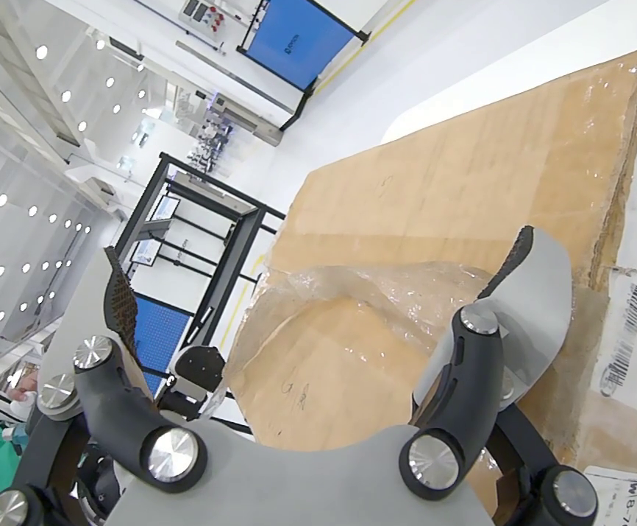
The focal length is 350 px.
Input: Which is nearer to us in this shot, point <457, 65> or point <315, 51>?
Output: Point <457, 65>.
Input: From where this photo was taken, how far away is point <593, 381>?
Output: 4.0 inches.
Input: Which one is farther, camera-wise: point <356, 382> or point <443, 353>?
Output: Point <356, 382>.
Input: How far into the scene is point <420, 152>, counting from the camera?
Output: 8.1 inches.
